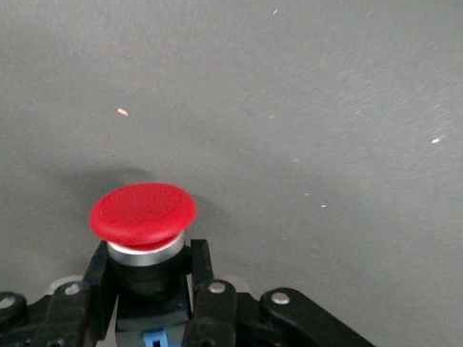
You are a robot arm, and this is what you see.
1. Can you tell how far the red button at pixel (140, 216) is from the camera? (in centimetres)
13.4 cm
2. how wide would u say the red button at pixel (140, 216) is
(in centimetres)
3.9 cm
